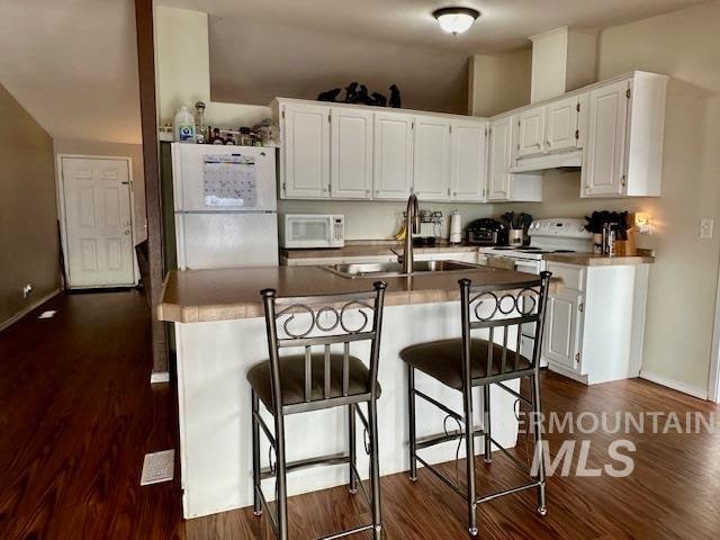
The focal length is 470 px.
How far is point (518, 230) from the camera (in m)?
4.328
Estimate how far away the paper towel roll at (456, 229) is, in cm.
458.6
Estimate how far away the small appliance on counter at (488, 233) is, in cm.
448.4
